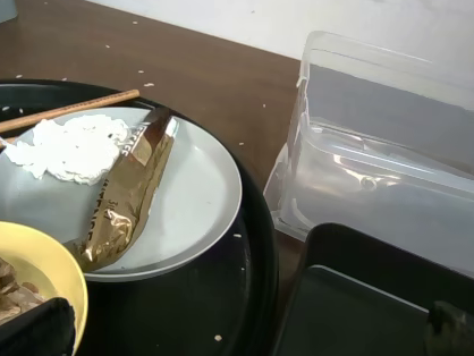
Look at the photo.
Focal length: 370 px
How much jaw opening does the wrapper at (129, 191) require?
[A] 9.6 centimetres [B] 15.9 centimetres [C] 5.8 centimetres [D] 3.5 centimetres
D
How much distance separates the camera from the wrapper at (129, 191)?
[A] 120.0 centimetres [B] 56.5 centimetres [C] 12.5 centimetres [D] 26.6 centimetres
D
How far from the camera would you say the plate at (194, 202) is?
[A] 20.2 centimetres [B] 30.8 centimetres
B
